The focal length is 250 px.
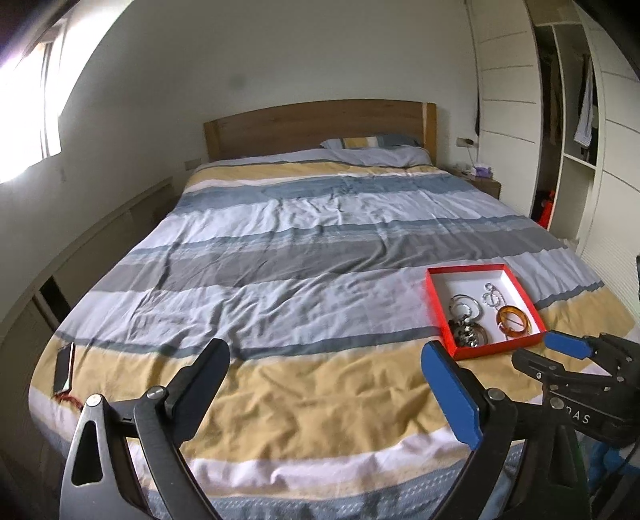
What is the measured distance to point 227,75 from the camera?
1.357 meters

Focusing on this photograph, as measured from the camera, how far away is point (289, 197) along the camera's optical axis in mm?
1042

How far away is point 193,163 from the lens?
173.7 centimetres

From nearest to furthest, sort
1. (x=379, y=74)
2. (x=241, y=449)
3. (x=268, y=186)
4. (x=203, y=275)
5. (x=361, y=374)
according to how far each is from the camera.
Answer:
(x=241, y=449)
(x=361, y=374)
(x=203, y=275)
(x=268, y=186)
(x=379, y=74)

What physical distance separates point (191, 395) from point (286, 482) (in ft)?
0.773

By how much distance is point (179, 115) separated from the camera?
57.85 inches

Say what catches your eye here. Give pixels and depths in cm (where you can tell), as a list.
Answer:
- box [495, 346]: 31.1 cm
- phone [64, 368]

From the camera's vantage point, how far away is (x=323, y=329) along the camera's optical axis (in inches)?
16.25

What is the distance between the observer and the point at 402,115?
5.126ft

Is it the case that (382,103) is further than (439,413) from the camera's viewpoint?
Yes

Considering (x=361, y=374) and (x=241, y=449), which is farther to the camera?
(x=361, y=374)

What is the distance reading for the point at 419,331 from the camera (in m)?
0.390

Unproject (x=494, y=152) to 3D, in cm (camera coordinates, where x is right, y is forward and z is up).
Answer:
(140.8, 151.2, 99.6)

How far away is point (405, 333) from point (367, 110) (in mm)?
1766

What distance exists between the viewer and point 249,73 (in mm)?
1368

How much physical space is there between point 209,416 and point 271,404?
0.097 meters

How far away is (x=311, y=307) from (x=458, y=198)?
0.864m

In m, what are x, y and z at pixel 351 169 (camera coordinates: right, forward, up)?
(0.161, 1.405, 0.624)
